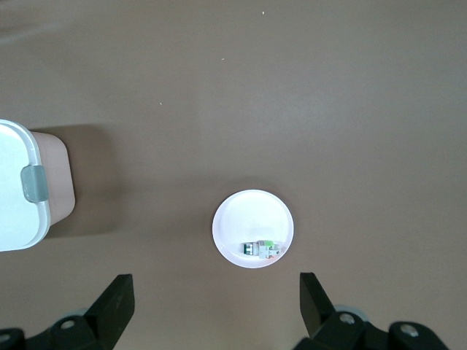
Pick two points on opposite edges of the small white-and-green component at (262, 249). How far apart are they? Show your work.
Physical size ≈ 8.4 cm
Endpoints: (243, 249), (279, 249)
Size in pixels = 279 − 243 = 36 px
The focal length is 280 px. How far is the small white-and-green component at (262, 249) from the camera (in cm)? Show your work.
Distance = focal length × physical size ÷ size in pixels = 280 × 8.4 ÷ 36 = 65.3 cm
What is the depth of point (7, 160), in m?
0.493
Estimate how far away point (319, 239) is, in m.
0.656
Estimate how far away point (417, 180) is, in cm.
63.4
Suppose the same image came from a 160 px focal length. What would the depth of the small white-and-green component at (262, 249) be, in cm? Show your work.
Distance = focal length × physical size ÷ size in pixels = 160 × 8.4 ÷ 36 = 37.3 cm
